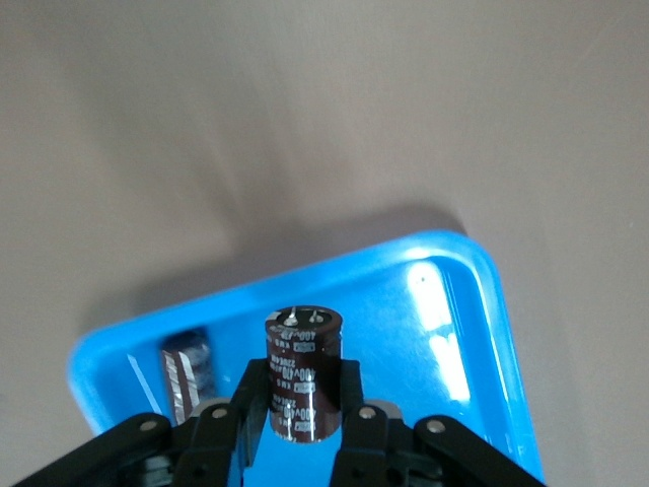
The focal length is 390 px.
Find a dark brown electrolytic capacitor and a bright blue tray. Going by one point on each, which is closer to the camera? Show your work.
Dark brown electrolytic capacitor: pixel (302, 370), depth ≈ 14.4 cm
Bright blue tray: pixel (406, 325), depth ≈ 25.2 cm
Comparison: 14.4 < 25.2
Closer to the camera: dark brown electrolytic capacitor
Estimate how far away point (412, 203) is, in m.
0.234
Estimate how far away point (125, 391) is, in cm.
26.2
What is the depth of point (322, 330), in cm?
14.4
